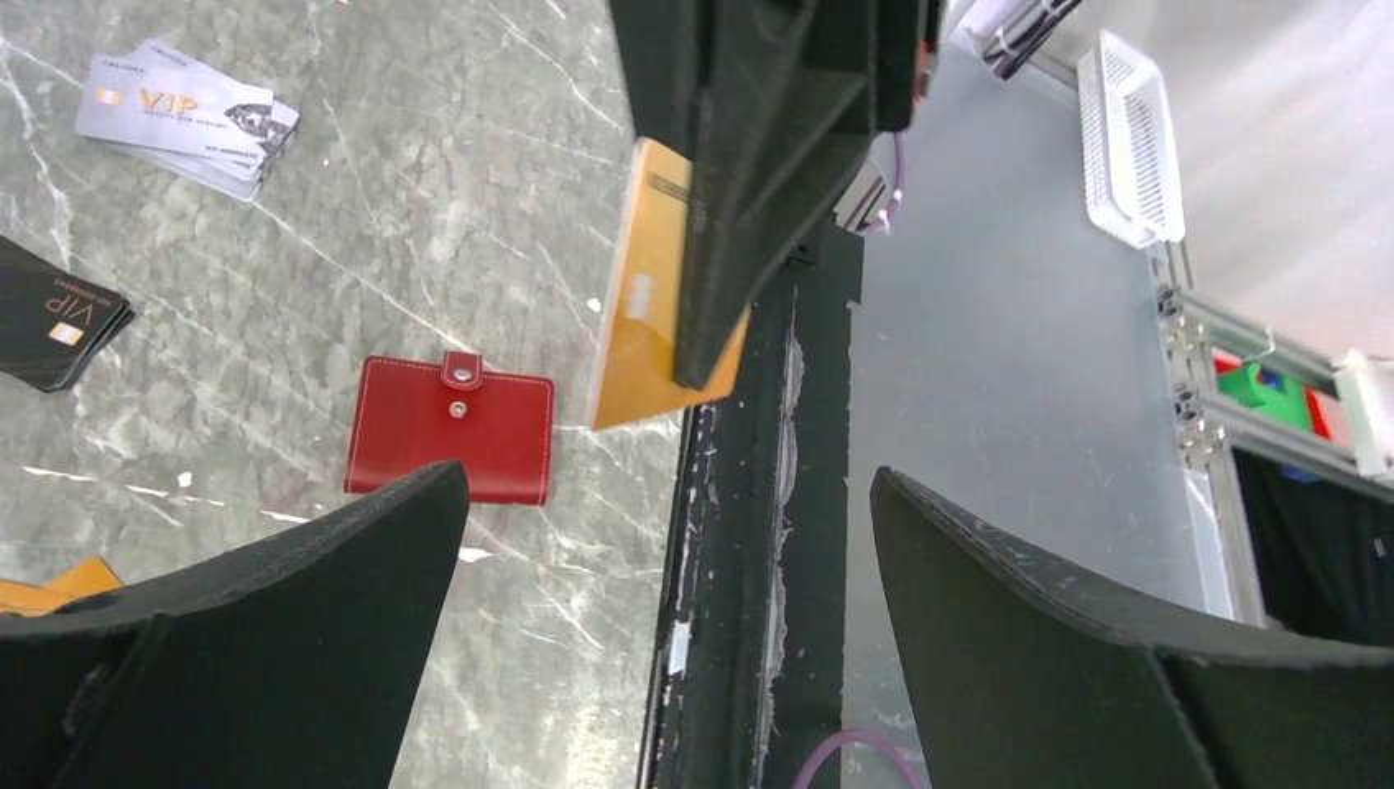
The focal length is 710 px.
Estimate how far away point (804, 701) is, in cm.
43.3
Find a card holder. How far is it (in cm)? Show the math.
Pixel: (462, 411)
Opposite edges: (355, 418), (551, 433)
Apparent span = √((551 − 355)² + (433 − 418)²) = 197 px
Real span ≈ 10.4 cm
Depth = focal length × real span ÷ apparent span = 710 × 10.4 ÷ 197 = 37.5 cm
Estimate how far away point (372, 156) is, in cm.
44.2
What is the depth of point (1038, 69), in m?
0.808
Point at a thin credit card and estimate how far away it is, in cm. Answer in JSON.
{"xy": [156, 107], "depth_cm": 39.0}
